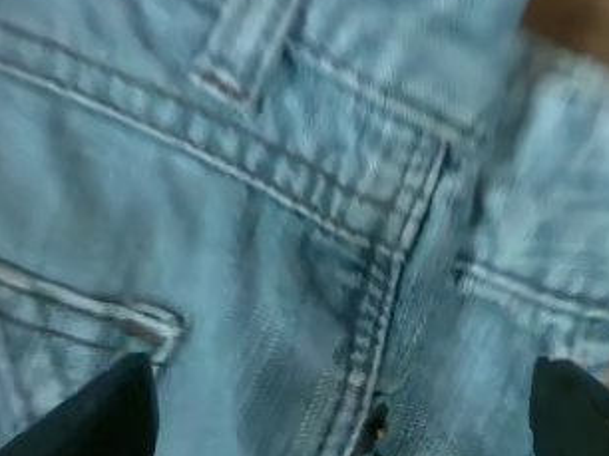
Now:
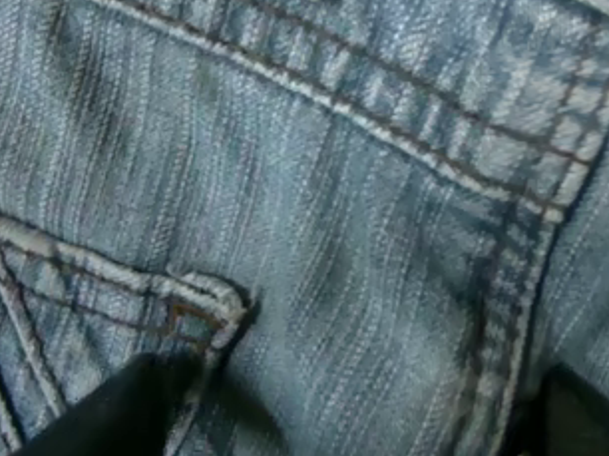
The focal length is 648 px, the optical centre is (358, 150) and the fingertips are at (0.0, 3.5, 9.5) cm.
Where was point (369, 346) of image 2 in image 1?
[273, 352]
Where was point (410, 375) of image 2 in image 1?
[302, 371]
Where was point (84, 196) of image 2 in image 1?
[62, 244]
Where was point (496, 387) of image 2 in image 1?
[362, 379]
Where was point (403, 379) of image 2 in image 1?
[297, 374]
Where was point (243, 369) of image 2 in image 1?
[178, 376]
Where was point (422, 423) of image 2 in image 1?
[310, 404]
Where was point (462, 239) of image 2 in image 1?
[340, 275]
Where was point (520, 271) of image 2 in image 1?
[379, 298]
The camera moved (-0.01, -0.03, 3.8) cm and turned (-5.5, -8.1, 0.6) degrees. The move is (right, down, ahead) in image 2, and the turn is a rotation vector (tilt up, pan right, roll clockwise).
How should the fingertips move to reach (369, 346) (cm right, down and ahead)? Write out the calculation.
Same point in image 1: (273, 352)
Lens distortion: small
Corrected for the turn = (273, 352) rotated by (5.5, 8.1, -0.6) degrees = (368, 284)
Shift in y = 284 − 346 = -62 px
Pixels from centre = 284 − 150 = 134 px
Depth = (focal length × move down − pixels from centre × move ahead) ÷ shift = (648 × (-0.03) − 134 × 3.8) ÷ (-62) = (-19.44 − 509.2) ÷ (-62) = -528.64 ÷ (-62) = 8.5 cm
Right of the camera = (x − centre x) × depth ÷ focal length = (369 − 358) × 8.5 ÷ 648 = 0.1 cm
Down from the camera = (y − centre y) × depth ÷ focal length = (346 − 150) × 8.5 ÷ 648 = 2.6 cm
From the fingertips = (right, down, depth) − fingertips = (0.1, 2.6, 8.5) − (0.0, 3.5, 9.5) = (0.1, -0.9, -1.0) cm
Between the fingers? maybe
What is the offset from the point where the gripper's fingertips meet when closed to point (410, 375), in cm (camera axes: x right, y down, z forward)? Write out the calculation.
Same point in image 1: (302, 371)
Lens distortion: small
Corrected for the turn = (302, 371) rotated by (5.5, 8.1, -0.6) degrees = (396, 303)
Shift in y = 303 − 375 = -72 px
Pixels from centre = 303 − 150 = 153 px
Depth = (focal length × move down − pixels from centre × move ahead) ÷ shift = (648 × (-0.03) − 153 × 3.8) ÷ (-72) = (-19.44 − 581.4) ÷ (-72) = -600.84 ÷ (-72) = 8.3 cm
Right of the camera = (x − centre x) × depth ÷ focal length = (410 − 358) × 8.3 ÷ 648 = 0.7 cm
Down from the camera = (y − centre y) × depth ÷ focal length = (375 − 150) × 8.3 ÷ 648 = 2.9 cm
From the fingertips = (right, down, depth) − fingertips = (0.7, 2.9, 8.3) − (0.0, 3.5, 9.5) = (0.7, -0.6, -1.2) cm
Between the fingers? maybe
